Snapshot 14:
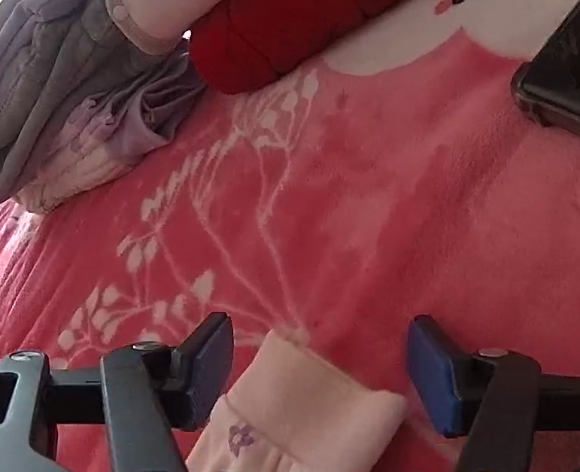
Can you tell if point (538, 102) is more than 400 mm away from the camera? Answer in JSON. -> {"estimate": false}
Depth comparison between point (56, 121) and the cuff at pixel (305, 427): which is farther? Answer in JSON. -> {"estimate": "point (56, 121)"}
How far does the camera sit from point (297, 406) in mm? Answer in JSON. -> {"estimate_mm": 167}
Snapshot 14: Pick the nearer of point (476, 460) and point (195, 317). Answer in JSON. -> {"estimate": "point (476, 460)"}
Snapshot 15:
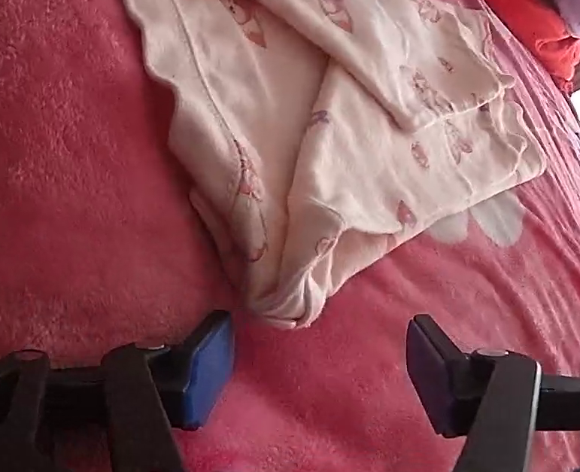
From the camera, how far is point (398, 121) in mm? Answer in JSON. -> {"estimate_mm": 262}
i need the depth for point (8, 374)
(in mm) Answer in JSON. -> {"estimate_mm": 84}
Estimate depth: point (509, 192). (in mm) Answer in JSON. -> {"estimate_mm": 382}
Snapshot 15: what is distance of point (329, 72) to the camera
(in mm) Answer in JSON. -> {"estimate_mm": 239}
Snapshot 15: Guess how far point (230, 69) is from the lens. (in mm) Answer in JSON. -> {"estimate_mm": 194}
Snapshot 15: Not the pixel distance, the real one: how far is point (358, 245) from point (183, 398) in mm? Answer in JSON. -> {"estimate_mm": 113}
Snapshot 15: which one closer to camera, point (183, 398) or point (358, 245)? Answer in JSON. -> {"estimate": "point (183, 398)"}
